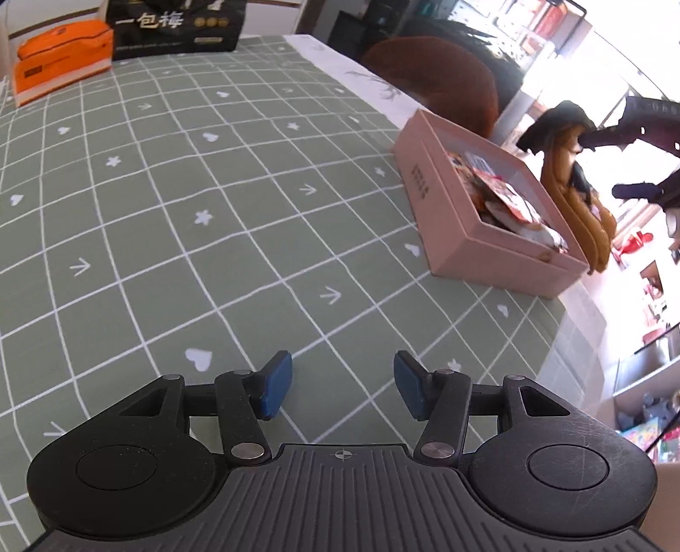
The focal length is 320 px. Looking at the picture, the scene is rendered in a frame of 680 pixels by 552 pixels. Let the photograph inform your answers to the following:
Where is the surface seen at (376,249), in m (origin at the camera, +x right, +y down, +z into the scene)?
(0.030, -0.022, 0.262)

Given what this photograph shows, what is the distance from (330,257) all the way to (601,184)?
13.607ft

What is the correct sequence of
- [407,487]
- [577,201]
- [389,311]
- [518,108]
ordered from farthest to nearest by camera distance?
1. [518,108]
2. [577,201]
3. [389,311]
4. [407,487]

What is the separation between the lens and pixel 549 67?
1.417 metres

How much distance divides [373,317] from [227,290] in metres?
0.100

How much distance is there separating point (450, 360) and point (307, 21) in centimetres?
335.5

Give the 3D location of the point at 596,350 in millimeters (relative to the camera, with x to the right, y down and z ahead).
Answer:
(339, 98, 317)

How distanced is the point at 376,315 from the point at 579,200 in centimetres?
183.0

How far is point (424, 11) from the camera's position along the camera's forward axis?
1.583 meters

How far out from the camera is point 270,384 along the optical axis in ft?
0.340

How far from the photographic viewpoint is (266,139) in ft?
0.979

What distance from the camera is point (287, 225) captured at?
0.243 meters

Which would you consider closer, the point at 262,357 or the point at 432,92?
the point at 262,357

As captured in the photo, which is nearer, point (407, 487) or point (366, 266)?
point (407, 487)

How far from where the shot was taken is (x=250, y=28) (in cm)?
100.9

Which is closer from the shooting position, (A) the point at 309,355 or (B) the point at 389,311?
(A) the point at 309,355

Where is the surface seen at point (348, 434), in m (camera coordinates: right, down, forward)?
(0.005, 0.090, 0.168)

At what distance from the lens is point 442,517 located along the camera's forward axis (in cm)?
4.1

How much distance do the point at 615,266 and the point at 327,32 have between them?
13.260ft

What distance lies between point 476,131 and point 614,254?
3.682 m

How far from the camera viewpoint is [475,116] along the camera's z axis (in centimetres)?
83.9

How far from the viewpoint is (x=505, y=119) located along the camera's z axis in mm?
1686

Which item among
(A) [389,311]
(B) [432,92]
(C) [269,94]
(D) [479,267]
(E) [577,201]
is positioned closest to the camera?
(A) [389,311]
